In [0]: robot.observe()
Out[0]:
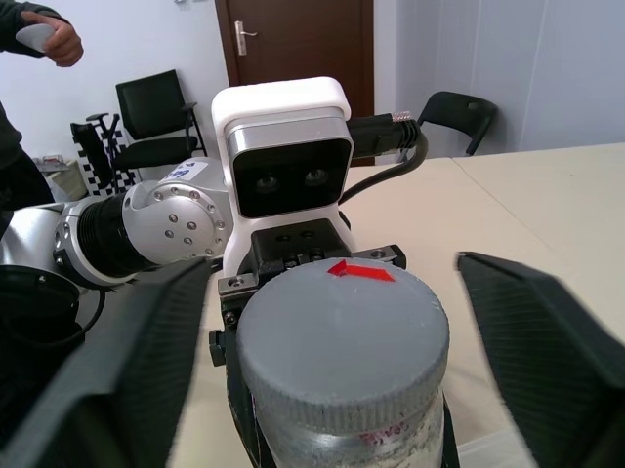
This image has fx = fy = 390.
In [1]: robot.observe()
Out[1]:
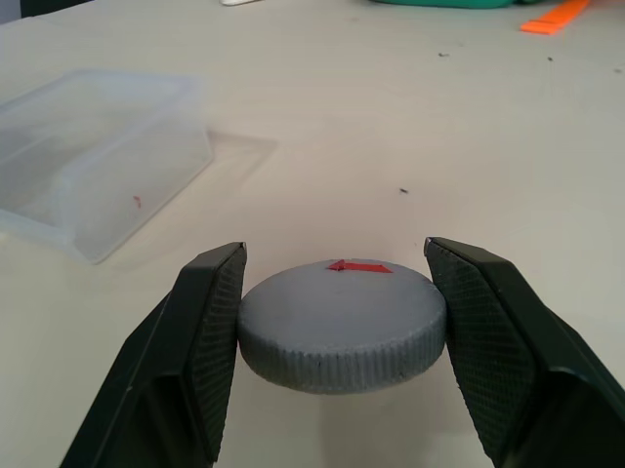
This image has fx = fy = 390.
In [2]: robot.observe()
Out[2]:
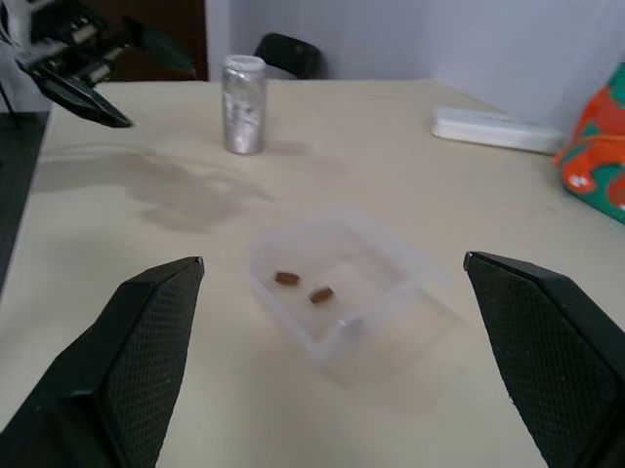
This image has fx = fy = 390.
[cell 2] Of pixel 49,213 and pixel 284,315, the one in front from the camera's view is pixel 284,315.
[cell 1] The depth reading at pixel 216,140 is 26.5 centimetres.
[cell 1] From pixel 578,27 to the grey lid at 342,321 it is 42.2 centimetres.
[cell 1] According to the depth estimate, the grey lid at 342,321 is 7.7 centimetres from the camera.
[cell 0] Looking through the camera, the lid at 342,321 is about 8.9 centimetres away.
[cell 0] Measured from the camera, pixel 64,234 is 24.8 centimetres away.
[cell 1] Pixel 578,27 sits 35.3 centimetres from the camera.
